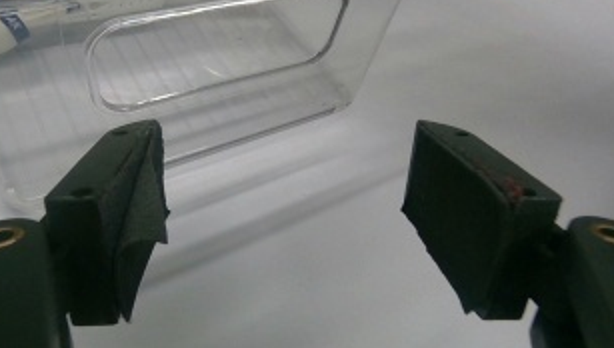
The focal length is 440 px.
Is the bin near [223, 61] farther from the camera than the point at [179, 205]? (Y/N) Y
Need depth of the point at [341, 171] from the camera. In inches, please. 7.4 inches
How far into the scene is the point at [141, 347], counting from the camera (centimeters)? 12.7 centimeters
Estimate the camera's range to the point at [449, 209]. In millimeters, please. 96 millimeters
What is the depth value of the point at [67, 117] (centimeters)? 12.0 centimeters
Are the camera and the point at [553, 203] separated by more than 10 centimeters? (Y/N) N
